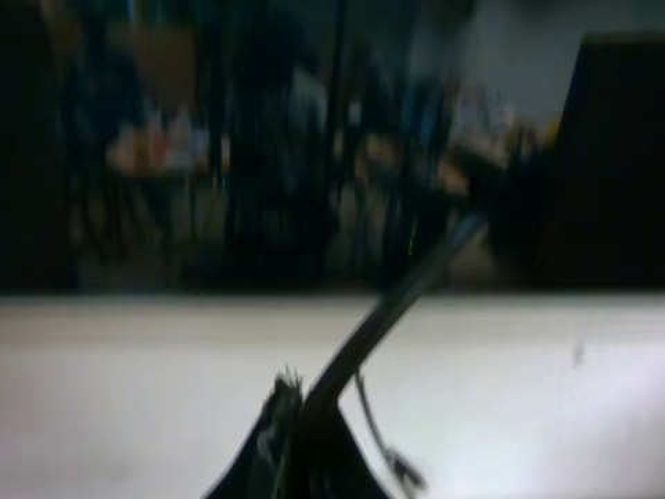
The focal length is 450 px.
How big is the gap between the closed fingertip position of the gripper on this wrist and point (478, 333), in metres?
0.565

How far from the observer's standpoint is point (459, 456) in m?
0.708

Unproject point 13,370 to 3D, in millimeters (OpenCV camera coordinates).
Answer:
(-397, 151, 535)

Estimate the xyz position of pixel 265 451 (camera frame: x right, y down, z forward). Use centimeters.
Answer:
(-1.0, 3.0, 6.6)

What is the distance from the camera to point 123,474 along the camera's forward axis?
0.631m

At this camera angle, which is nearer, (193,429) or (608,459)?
(193,429)

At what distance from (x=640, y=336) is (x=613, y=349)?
0.141ft

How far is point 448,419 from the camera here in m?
0.669

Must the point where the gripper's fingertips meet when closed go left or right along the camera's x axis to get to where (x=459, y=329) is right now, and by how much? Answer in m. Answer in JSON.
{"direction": "right", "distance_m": 0.175}

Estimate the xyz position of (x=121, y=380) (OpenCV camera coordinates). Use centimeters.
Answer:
(-27.2, 16.8, 56.3)

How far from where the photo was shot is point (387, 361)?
607 mm

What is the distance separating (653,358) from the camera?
0.673 metres

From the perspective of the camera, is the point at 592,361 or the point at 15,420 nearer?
the point at 15,420

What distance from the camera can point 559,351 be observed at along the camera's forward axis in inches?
25.27

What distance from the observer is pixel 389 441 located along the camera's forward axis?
67.3cm

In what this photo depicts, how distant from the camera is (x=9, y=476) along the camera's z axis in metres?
0.604

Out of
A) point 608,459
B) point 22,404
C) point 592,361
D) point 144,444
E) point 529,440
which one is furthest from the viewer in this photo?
point 608,459

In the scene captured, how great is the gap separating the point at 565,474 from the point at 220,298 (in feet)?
2.123

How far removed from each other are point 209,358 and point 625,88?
2.160 ft

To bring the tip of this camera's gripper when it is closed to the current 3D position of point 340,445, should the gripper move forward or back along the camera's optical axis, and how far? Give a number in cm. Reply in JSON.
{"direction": "back", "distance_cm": 2.7}

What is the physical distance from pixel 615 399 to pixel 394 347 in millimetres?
379

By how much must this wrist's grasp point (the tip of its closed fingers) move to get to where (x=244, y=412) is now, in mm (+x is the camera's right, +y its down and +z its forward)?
(-116, 190, 518)

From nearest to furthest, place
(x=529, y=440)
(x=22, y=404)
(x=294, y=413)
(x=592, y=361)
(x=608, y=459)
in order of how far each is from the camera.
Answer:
(x=294, y=413) → (x=22, y=404) → (x=592, y=361) → (x=529, y=440) → (x=608, y=459)

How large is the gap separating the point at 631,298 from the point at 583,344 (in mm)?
168

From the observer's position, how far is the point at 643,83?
0.619 m

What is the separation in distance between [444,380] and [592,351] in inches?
8.51

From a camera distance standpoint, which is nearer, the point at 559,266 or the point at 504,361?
the point at 504,361
